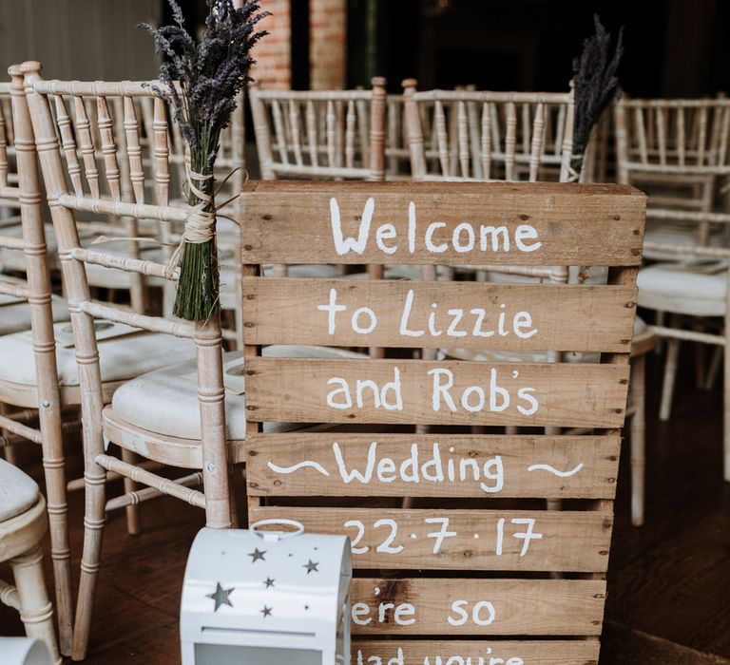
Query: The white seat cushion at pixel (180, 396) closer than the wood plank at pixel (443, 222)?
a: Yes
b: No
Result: b: No
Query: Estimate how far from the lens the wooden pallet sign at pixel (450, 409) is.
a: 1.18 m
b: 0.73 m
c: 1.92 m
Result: c: 1.92 m
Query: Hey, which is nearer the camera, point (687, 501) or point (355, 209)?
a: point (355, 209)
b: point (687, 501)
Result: a: point (355, 209)
